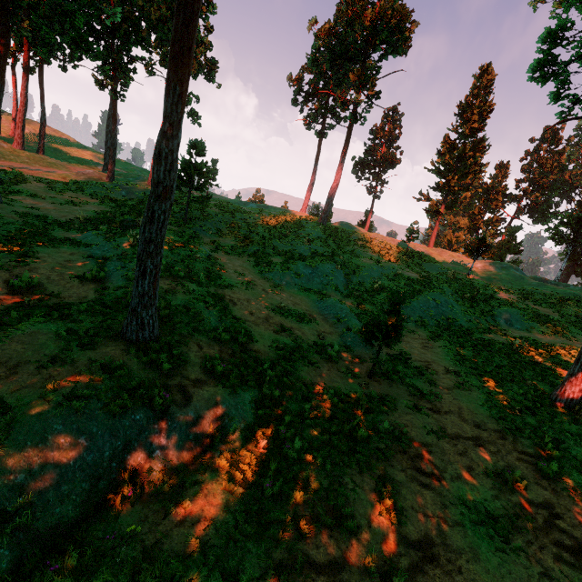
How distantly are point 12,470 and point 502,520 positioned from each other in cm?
975

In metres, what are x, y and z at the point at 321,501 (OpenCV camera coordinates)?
(0.62, 4.31, 5.96)

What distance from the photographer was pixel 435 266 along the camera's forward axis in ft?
98.8

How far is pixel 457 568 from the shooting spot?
18.0ft

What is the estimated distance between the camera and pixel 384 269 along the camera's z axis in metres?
24.3

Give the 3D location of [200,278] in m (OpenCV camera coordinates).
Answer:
(-4.38, -0.59, 14.09)

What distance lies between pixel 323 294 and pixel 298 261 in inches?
160

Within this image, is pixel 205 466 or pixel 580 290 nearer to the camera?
pixel 205 466

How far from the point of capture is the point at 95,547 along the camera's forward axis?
443cm

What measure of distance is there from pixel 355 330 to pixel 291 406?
626cm

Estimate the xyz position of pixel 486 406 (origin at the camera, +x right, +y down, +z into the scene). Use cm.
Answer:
(749, 440, 1112)

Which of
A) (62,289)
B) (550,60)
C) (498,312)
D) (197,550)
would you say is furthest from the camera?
(498,312)

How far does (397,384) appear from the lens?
11258 millimetres

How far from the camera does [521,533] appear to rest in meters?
6.50

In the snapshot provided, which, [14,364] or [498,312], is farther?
[498,312]

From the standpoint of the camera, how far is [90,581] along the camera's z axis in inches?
159

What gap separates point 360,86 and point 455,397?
29517mm

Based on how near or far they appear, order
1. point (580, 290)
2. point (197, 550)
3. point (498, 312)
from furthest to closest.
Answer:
point (580, 290) → point (498, 312) → point (197, 550)

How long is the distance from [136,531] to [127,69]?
141 ft

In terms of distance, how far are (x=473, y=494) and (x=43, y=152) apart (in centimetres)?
5221

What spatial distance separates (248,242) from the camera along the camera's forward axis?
24328mm

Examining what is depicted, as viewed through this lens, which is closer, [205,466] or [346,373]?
[205,466]

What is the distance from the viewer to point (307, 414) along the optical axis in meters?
8.21
